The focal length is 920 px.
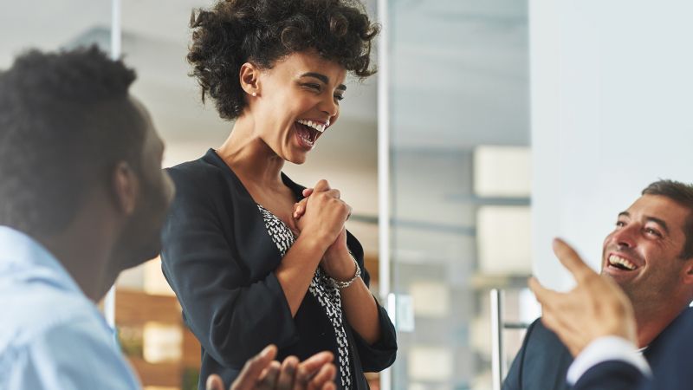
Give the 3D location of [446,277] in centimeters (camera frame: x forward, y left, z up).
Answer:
(444, -48, -40)

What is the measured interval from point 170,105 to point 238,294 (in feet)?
10.0

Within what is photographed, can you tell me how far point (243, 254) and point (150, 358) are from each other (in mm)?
2934

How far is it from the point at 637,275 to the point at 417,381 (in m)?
2.24

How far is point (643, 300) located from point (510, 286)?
218 cm

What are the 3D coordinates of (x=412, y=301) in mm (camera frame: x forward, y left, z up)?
(4418, -317, -508)

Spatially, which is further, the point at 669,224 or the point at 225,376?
the point at 669,224

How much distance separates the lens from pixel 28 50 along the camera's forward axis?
35.4 inches

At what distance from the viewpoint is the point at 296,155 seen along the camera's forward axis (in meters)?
1.60

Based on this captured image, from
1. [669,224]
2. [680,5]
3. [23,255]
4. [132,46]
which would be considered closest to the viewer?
[23,255]

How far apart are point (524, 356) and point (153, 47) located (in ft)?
9.21

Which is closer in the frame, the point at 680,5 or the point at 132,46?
the point at 680,5

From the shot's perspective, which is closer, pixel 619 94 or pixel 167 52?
pixel 619 94

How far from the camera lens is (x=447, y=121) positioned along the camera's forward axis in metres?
4.55

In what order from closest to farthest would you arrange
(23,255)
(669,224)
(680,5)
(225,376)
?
1. (23,255)
2. (225,376)
3. (669,224)
4. (680,5)

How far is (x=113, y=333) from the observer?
101 centimetres

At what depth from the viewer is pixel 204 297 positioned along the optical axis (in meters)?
1.39

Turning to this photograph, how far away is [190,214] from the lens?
144cm

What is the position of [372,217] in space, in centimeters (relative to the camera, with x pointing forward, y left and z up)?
(462, -13, -11)

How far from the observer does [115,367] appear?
795 millimetres

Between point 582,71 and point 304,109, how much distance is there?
98.3 inches

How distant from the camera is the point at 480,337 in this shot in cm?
439

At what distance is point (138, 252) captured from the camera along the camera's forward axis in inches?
37.5
